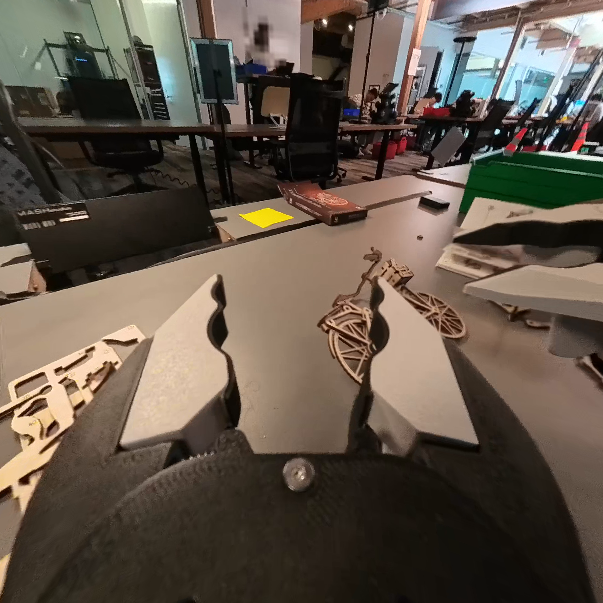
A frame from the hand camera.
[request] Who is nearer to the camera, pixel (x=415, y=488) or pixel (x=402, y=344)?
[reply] pixel (x=415, y=488)
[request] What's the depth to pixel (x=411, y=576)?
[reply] 3.9cm
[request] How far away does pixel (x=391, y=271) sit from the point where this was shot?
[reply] 27.2cm
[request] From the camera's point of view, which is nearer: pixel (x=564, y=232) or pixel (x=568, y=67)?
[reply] pixel (x=564, y=232)
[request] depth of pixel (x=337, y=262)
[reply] 36.4cm
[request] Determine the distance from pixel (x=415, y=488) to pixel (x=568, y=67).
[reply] 794.1cm
